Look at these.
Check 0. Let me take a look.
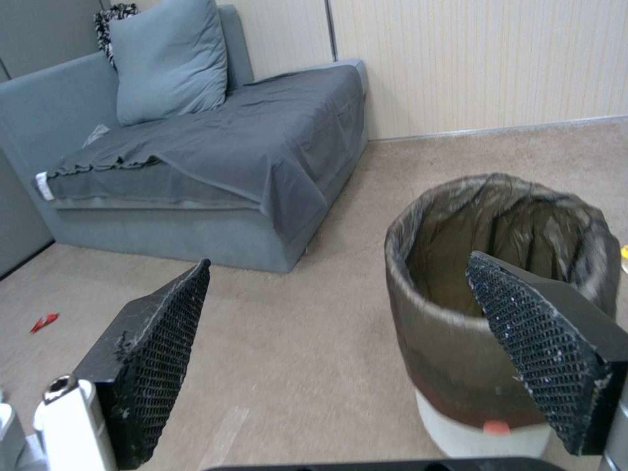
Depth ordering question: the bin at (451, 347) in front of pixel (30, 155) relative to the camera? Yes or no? Yes.
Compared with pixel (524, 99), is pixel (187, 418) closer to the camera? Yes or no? Yes.
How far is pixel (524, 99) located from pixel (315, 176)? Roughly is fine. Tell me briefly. Taking depth into account, pixel (524, 99) and pixel (315, 176) are 887 mm apart.
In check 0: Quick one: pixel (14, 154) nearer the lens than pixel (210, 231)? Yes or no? No.
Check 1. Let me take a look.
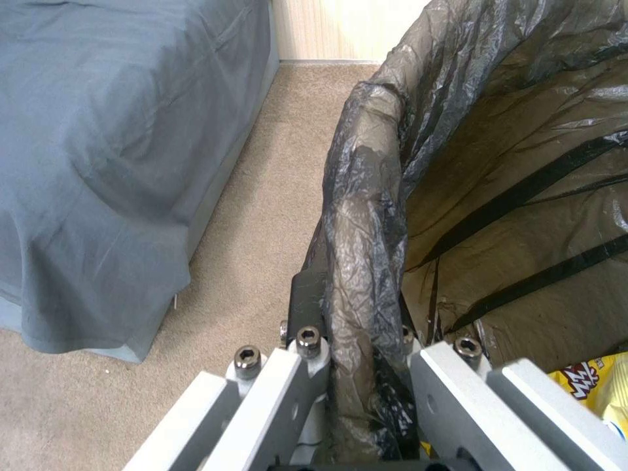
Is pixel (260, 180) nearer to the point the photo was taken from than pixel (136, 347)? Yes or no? No.
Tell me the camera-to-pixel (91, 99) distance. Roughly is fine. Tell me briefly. From the viewpoint of this photo, pixel (91, 99) is 410 mm away.
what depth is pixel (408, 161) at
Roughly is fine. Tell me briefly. Pixel (408, 161) has a depth from the camera of 166 mm.
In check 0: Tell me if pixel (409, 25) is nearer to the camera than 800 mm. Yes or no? No.
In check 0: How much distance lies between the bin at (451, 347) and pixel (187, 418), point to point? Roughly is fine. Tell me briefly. A straight line from the bin at (451, 347) to pixel (187, 418) would be 590 mm long.
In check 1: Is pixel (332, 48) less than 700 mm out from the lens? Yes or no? No.
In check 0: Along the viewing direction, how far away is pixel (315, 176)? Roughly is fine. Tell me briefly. Pixel (315, 176) is at a depth of 956 mm.
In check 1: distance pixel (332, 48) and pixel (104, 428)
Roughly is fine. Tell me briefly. Pixel (332, 48) and pixel (104, 428) are 924 mm apart.
